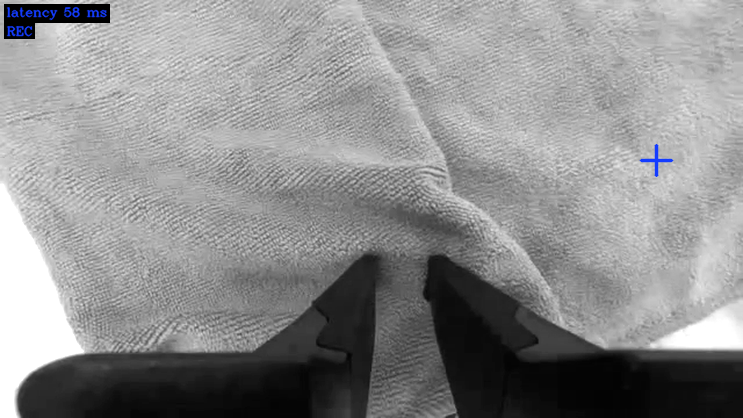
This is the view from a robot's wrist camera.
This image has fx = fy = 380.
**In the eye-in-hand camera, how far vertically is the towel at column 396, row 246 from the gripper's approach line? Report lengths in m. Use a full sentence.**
On the wrist cam picture, the towel at column 396, row 246 is away from where the fingers aim, vertically, by 0.006 m up.

